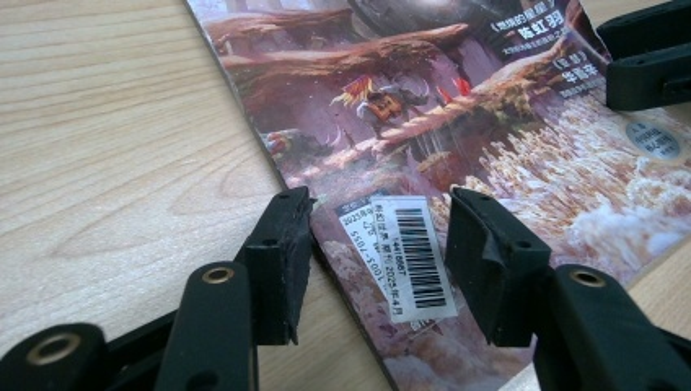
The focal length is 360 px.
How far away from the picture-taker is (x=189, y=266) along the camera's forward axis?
104 millimetres

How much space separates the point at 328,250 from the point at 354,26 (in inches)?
4.32

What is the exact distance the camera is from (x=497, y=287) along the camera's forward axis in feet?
0.235

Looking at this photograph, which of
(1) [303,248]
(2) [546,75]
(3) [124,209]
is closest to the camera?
(1) [303,248]

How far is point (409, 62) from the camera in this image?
0.498 ft

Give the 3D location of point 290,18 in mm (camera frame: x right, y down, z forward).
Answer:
(-24, -77, 153)

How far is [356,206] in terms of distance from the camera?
0.101 metres

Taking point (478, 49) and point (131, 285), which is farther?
point (478, 49)

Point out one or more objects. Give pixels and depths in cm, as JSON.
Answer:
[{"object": "barcode sticker", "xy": [413, 251], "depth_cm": 9.7}]

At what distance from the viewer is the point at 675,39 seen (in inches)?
7.23

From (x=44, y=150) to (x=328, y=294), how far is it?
102mm

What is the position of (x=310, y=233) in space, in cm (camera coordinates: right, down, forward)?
(-0.9, 1.0, 9.4)

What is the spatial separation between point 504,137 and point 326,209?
0.276ft

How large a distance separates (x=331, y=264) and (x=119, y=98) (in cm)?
10.2

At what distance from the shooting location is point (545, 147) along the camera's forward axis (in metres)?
0.147

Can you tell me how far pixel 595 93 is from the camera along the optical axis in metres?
0.178

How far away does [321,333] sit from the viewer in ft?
0.340

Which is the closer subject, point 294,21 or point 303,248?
point 303,248
